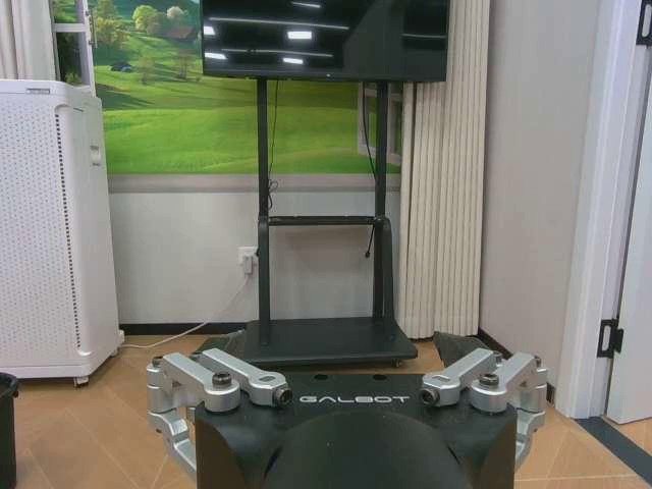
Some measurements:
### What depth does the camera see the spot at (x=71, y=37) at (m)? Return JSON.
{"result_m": 1.68}

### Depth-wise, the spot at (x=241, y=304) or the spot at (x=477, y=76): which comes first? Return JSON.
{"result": "spot at (x=477, y=76)"}

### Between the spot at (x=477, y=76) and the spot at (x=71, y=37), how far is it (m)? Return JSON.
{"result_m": 1.73}

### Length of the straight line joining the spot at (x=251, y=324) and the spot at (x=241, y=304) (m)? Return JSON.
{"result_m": 0.15}

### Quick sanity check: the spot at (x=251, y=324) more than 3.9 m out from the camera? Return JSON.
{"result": false}

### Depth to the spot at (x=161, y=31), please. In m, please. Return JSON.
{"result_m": 1.70}

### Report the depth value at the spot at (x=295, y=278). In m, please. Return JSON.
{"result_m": 1.93}

